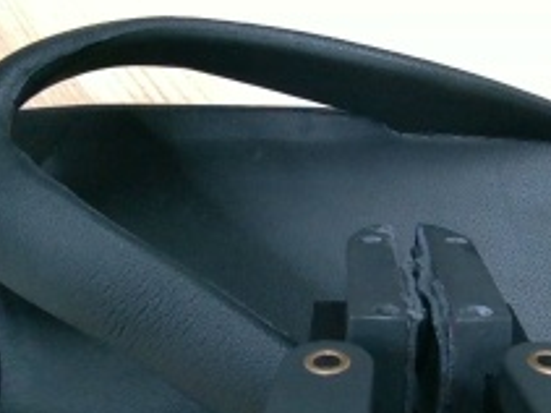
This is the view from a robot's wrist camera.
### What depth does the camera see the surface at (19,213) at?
Roughly 4 inches from the viewpoint.

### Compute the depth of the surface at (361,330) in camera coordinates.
That's 3 inches.

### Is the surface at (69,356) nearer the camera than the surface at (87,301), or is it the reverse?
The surface at (87,301) is nearer the lens.

